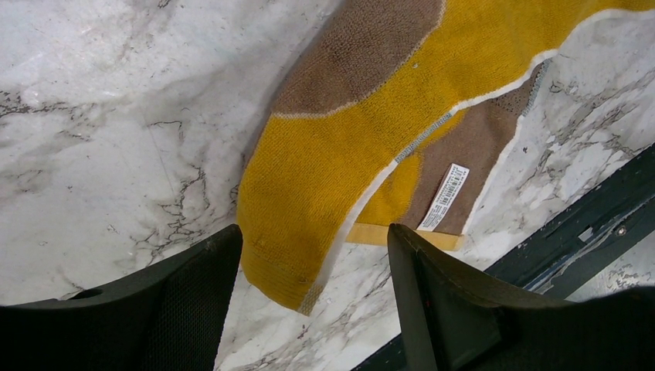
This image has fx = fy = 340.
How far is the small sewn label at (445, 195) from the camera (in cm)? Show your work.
Real size ~ 5.3 cm
Opposite edges: (427, 230), (461, 166)
Size in pixels = sqrt((461 - 427)**2 + (230 - 166)**2) = 72 px
Distance from the camera = focal length * real size / size in pixels = 340 * 5.3 / 72 = 25.0 cm
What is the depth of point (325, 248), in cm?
18.0
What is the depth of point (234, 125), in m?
0.176
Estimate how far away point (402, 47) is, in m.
0.178
